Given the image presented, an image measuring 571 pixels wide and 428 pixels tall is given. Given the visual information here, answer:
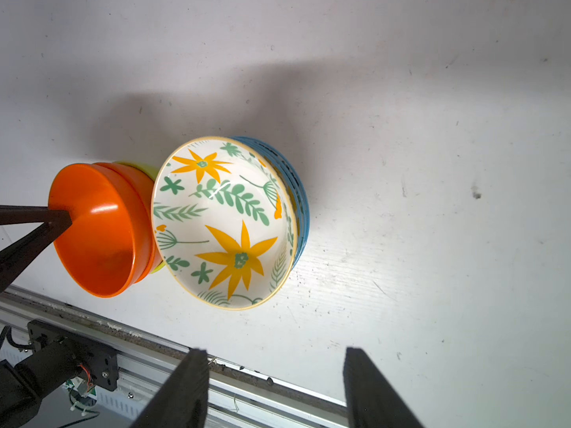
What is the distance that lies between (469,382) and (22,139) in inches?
24.23

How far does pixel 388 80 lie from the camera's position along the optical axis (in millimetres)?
222

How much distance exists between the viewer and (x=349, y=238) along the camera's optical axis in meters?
0.259

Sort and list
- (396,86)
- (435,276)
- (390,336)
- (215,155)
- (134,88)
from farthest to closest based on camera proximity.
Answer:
(134,88) > (390,336) > (435,276) > (396,86) > (215,155)

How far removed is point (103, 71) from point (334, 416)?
458 millimetres

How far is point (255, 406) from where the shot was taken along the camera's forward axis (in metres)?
0.336

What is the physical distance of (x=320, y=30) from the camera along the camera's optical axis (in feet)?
0.749

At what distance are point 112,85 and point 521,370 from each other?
49.2cm

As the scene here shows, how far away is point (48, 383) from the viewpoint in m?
0.368

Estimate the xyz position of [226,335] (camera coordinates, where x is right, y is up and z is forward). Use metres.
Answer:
(-0.074, -0.142, 0.330)

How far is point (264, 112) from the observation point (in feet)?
0.841

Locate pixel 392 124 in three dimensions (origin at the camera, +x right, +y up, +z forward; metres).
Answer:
(0.089, 0.070, 0.228)

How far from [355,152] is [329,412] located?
0.891 ft

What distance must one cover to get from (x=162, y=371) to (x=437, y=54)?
470 millimetres

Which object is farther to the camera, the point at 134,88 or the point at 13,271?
the point at 134,88

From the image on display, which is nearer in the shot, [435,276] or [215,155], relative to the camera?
[215,155]

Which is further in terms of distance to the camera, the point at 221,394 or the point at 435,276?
the point at 221,394

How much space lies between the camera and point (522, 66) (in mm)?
197

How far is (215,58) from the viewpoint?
0.852 feet

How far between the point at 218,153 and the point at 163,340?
0.299m

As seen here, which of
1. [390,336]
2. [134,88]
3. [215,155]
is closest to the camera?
[215,155]

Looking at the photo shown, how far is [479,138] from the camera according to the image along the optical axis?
0.699 feet

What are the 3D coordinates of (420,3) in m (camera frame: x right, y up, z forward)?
(0.102, 0.149, 0.205)
